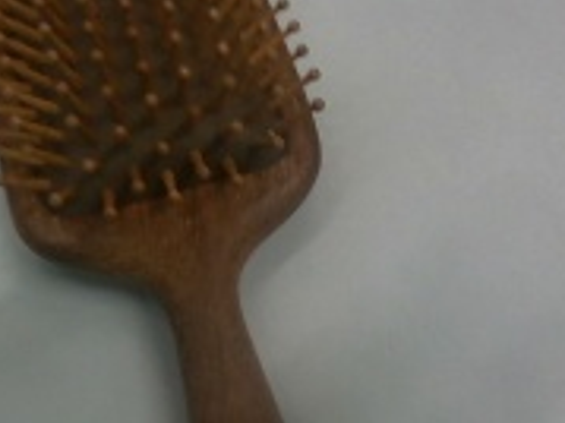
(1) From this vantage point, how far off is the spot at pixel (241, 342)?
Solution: 157 millimeters.
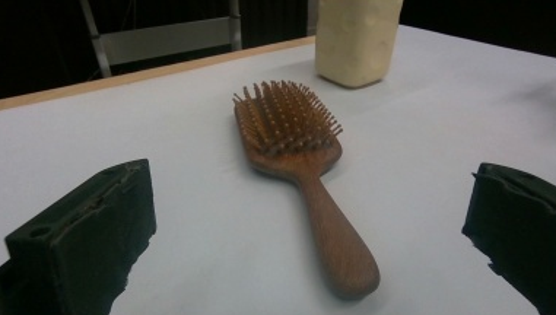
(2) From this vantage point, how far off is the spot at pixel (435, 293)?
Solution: 176 millimeters.
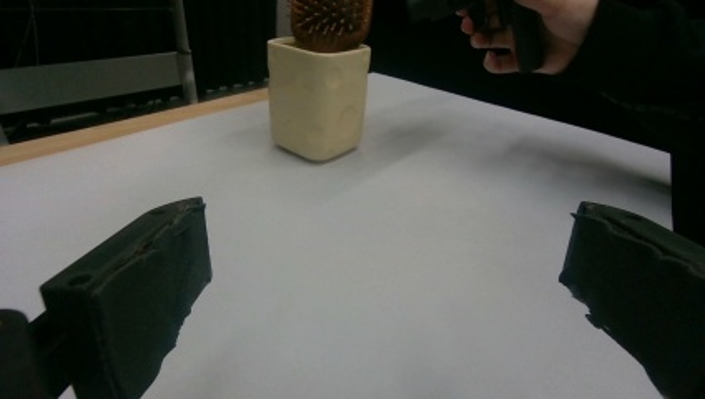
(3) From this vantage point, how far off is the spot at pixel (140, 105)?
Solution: 1945 millimeters.
